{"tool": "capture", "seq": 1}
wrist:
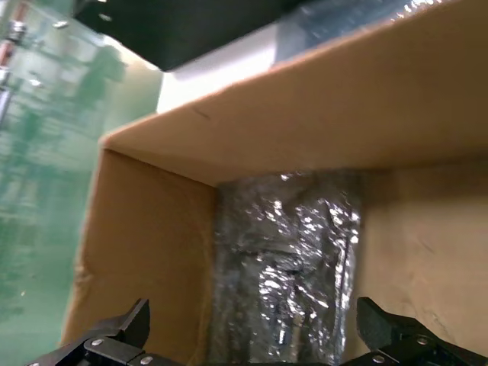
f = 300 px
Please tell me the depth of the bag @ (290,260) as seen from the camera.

~10.7 inches

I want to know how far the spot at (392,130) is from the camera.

~7.3 inches

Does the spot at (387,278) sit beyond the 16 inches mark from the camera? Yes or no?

No

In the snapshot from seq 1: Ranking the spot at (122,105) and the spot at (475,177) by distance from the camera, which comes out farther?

The spot at (122,105)

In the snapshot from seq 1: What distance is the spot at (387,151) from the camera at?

~8.5 inches

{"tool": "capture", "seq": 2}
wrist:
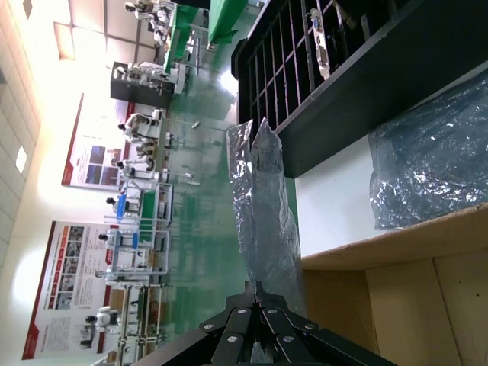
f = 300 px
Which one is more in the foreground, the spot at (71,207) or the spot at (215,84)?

The spot at (215,84)

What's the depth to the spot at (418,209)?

~15.7 inches

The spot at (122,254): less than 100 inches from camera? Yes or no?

No

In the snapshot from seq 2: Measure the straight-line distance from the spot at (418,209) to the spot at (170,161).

~276.4 inches

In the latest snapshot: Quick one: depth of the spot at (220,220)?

~137.8 inches

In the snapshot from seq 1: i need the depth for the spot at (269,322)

~10.5 inches

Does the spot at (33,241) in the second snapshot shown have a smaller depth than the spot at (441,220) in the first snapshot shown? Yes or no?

No

